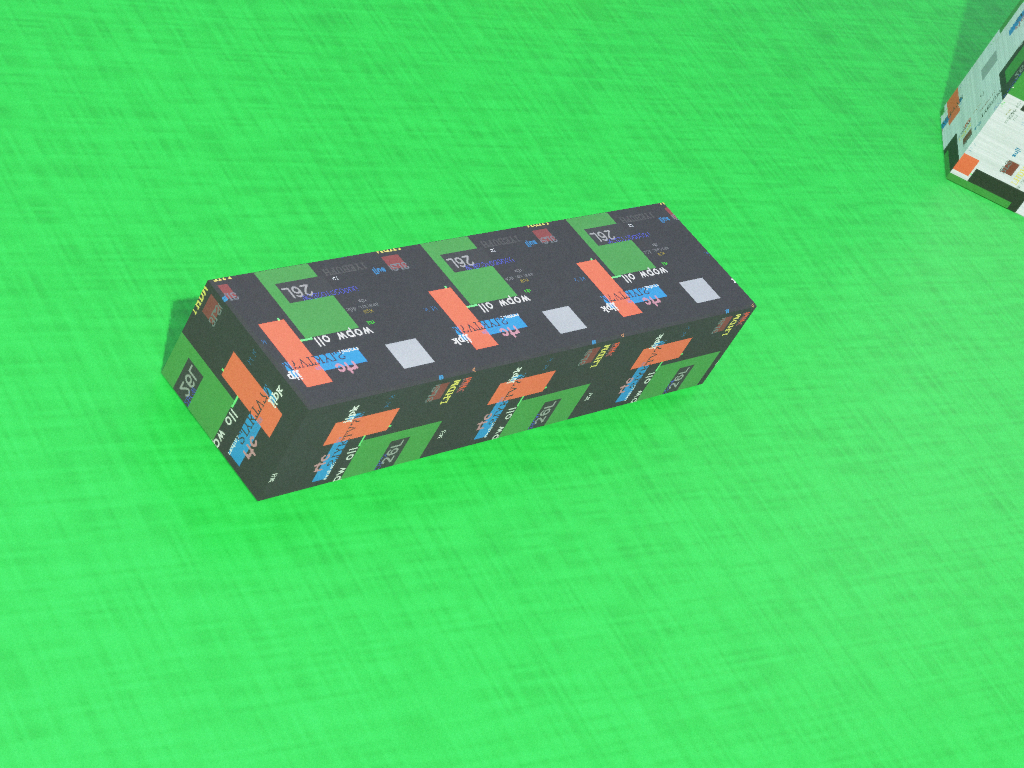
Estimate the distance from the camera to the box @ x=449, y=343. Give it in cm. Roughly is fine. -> 63
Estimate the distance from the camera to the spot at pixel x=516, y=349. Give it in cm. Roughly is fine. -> 65
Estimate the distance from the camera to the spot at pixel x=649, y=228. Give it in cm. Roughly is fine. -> 73
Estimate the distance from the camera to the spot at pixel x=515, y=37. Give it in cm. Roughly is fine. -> 85
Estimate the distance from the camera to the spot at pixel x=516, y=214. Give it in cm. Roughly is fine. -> 77
